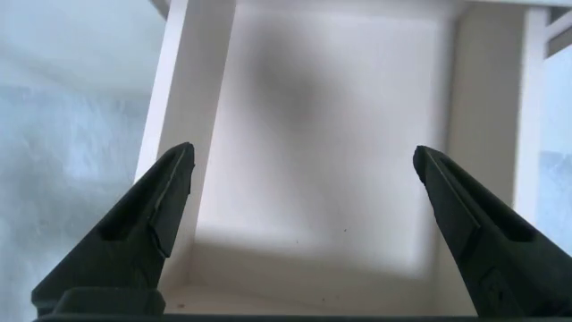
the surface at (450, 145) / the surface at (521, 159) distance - 12.7 centimetres
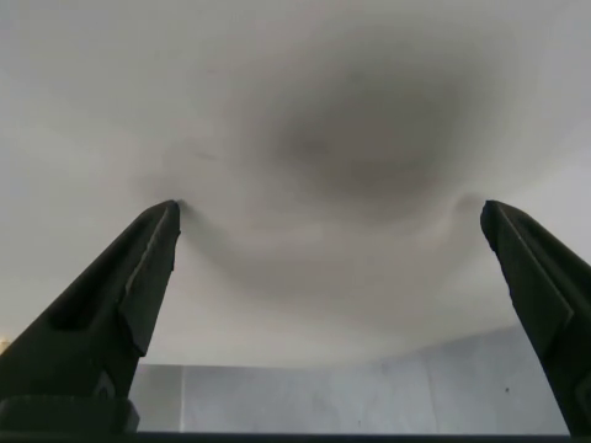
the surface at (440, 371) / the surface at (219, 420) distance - 49.2 centimetres
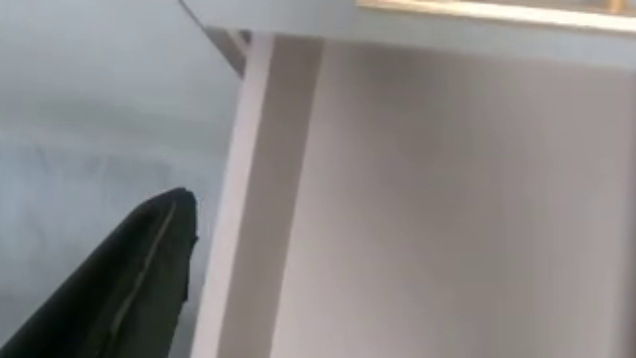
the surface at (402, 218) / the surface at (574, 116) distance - 18.1 centimetres
